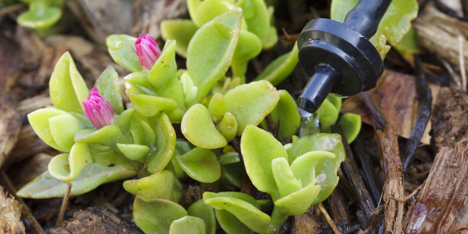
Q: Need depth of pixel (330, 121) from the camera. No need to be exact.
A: approx. 10 centimeters
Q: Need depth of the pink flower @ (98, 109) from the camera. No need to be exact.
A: approx. 9 centimeters
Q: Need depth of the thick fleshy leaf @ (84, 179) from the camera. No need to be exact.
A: approx. 10 centimeters
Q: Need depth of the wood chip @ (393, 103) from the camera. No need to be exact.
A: approx. 11 centimeters
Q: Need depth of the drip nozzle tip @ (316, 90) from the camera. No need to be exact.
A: approx. 8 centimeters
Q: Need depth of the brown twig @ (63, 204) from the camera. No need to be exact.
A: approx. 10 centimeters
